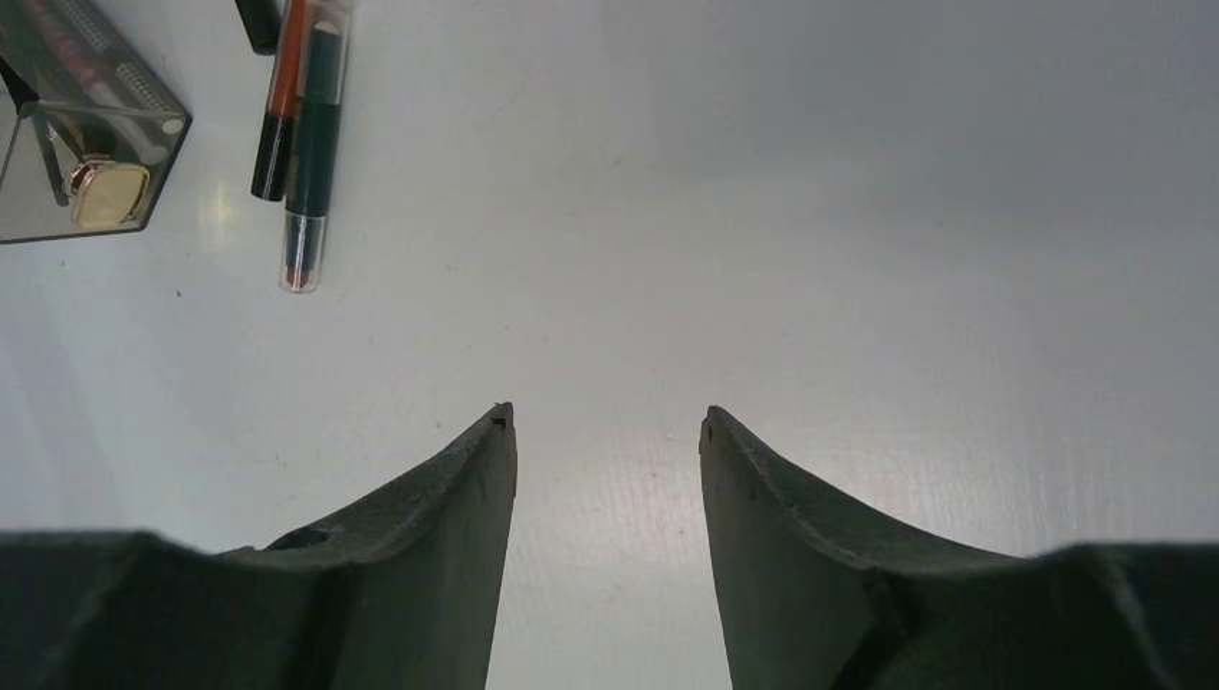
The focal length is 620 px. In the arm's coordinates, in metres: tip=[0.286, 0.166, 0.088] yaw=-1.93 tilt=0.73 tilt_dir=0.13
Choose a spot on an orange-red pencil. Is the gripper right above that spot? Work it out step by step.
Orange-red pencil: at (281, 99)
Where the gripper would land: (699, 336)
Offset right in the image ~ -0.179 m
Offset up in the image ~ 0.087 m
Image right, in the arm's axes = (cos(yaw), sin(yaw)) = (cos(-1.93), sin(-1.93)) = (-0.352, -0.936)
Image up, in the arm's axes = (-sin(yaw), cos(yaw)) = (0.936, -0.352)
Move = offset right * image right + offset up * image up = -0.179 * (-0.352, -0.936) + 0.087 * (0.936, -0.352) = (0.144, 0.137) m
Goal = tip + move = (0.286, 0.166) + (0.144, 0.137) = (0.430, 0.303) m
Length of the move = sqrt(0.144**2 + 0.137**2) = 0.199 m
Lined up (within 0.02 m)? 0.199 >= 0.02, so no
